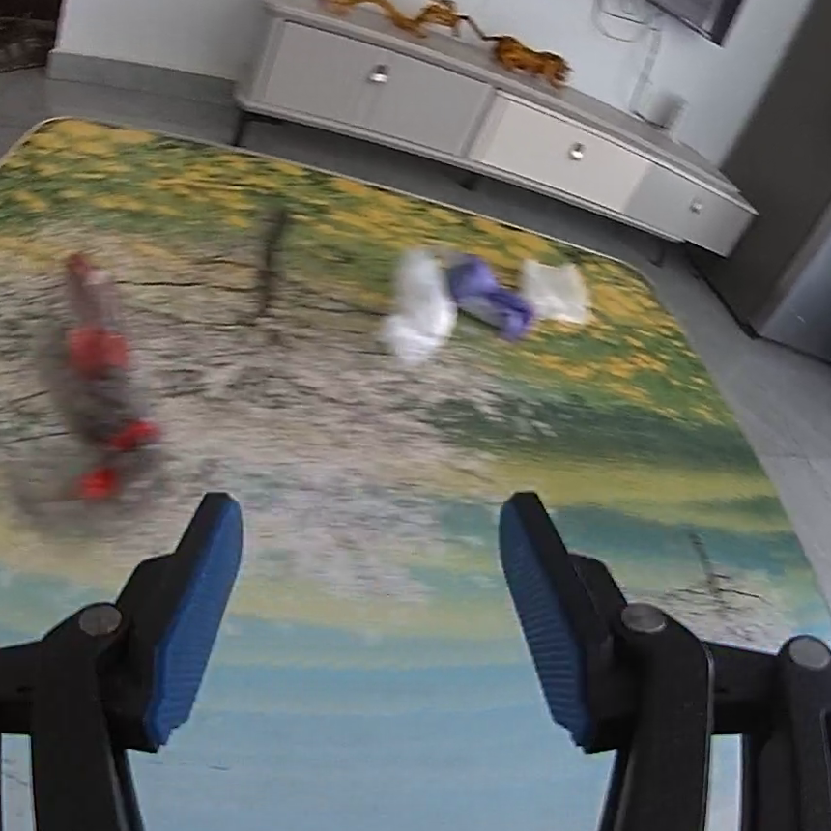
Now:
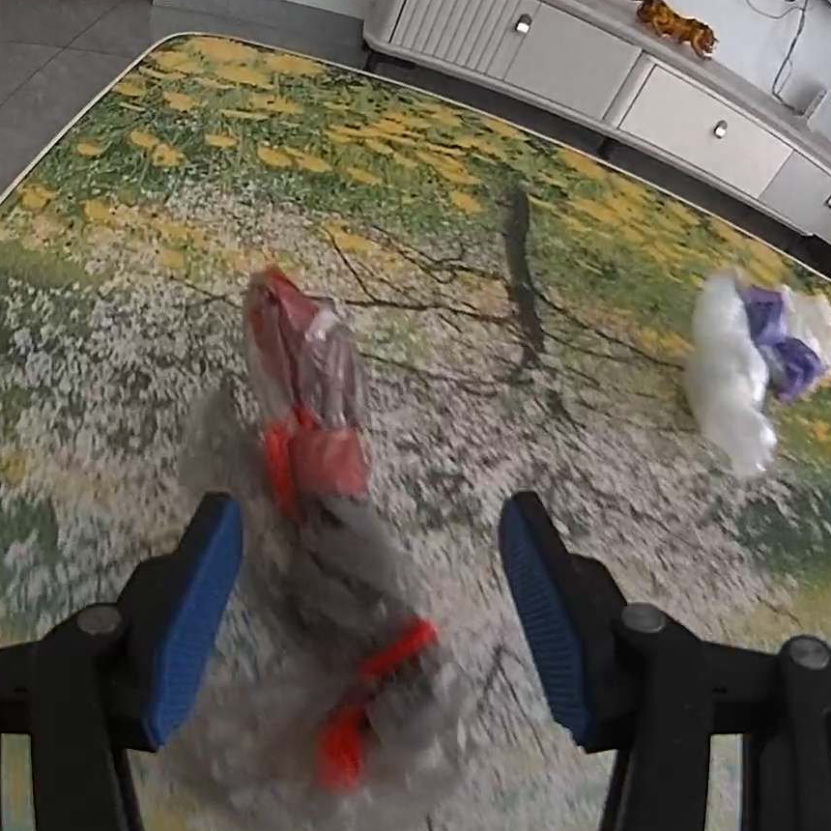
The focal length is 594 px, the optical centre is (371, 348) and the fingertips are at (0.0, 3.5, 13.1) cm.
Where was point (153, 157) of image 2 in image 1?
[33, 212]
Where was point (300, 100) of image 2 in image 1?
[131, 162]
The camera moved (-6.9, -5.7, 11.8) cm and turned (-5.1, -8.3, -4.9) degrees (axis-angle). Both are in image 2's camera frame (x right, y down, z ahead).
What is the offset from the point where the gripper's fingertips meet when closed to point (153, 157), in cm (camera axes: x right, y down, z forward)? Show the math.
In image 1: (33, 212)
Lens distortion: too large to triangulate
Estimated depth: about 22.4 cm
Right of the camera: about -9.0 cm
Down from the camera: about -7.9 cm
Offset = (right, down, depth) - fingertips = (-9.0, -7.9, 22.4) - (0.0, 3.5, 13.1) = (-9.0, -11.4, 9.3) cm
Would the fingertips close on that exact spot? no
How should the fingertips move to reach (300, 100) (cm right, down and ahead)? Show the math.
In image 1: (131, 162)
Lens distortion: too large to triangulate
Estimated depth: about 29.2 cm
Right of the camera: about -3.7 cm
Down from the camera: about -13.1 cm
Offset = (right, down, depth) - fingertips = (-3.7, -13.1, 29.2) - (0.0, 3.5, 13.1) = (-3.7, -16.6, 16.1) cm
Would the fingertips close on that exact spot? no
